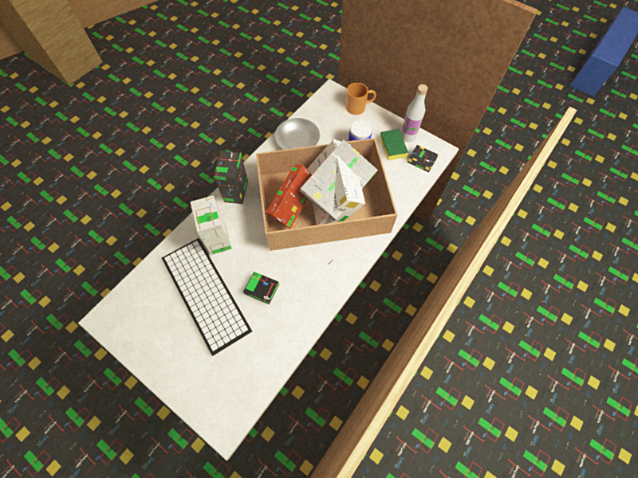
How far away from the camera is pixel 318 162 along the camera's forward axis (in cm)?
130.8

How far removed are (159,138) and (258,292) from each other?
1570mm

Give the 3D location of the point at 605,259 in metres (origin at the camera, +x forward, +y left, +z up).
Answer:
(2.009, -1.446, -0.103)

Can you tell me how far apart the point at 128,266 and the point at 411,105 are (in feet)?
5.006

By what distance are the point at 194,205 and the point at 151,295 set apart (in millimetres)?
312

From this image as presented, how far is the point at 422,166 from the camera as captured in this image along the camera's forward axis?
1.402 metres

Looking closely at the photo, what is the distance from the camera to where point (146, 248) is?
2023 mm

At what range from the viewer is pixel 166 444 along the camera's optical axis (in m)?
1.635

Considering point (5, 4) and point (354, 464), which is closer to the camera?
point (354, 464)

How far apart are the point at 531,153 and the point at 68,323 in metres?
2.593

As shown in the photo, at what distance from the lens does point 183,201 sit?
84.51 inches

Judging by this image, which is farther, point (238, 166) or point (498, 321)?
point (498, 321)

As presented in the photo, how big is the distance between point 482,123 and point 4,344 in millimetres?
2753

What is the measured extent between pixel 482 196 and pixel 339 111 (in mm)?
1063

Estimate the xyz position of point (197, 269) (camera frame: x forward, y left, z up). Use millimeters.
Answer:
(1229, 375, -95)

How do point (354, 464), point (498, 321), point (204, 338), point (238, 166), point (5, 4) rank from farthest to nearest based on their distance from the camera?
point (5, 4), point (498, 321), point (238, 166), point (204, 338), point (354, 464)

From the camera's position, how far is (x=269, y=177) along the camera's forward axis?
139.9 centimetres

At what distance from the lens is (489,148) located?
231.5 cm

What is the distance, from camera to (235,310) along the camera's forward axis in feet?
3.849

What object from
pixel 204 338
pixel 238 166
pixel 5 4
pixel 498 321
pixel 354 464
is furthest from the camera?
pixel 5 4

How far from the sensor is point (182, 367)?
3.666ft

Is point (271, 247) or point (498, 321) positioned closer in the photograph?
point (271, 247)

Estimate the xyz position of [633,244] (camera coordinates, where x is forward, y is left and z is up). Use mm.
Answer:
(2047, -1617, -27)
